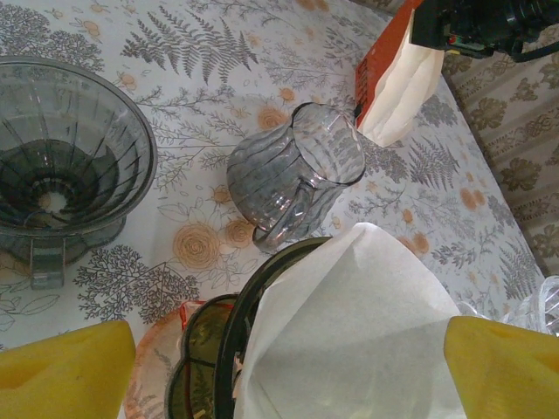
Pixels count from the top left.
(1) If the dark-rimmed dripper at 240,324 were stacked directly on top of the white paper coffee filter at 358,324, which way would the dark-rimmed dripper at 240,324 have to shift sideways in the image: left or right?
Options: right | left
Solution: right
(2) If someone at the camera is told to take the rightmost of the two, which do they pick, the white paper coffee filter at 358,324 or the dark-rimmed dripper at 240,324?
Options: the dark-rimmed dripper | the white paper coffee filter
Solution: the white paper coffee filter
